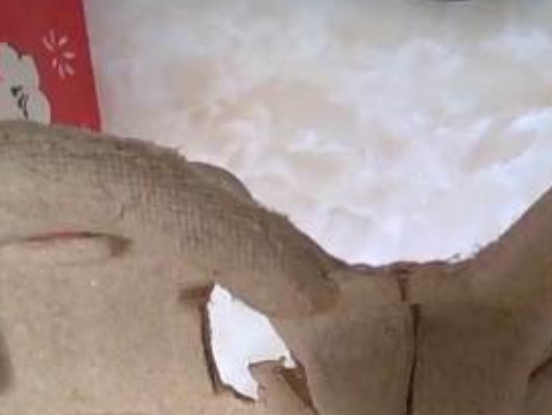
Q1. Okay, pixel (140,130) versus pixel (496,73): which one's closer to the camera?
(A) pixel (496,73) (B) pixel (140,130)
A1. A

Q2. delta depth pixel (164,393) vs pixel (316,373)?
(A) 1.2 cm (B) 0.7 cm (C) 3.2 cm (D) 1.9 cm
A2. C

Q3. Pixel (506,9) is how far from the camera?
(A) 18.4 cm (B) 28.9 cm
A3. B

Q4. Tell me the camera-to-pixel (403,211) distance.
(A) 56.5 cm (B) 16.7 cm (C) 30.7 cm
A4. C

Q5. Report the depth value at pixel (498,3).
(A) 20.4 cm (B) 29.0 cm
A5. B

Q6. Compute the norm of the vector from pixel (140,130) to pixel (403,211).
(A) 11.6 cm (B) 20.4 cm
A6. A

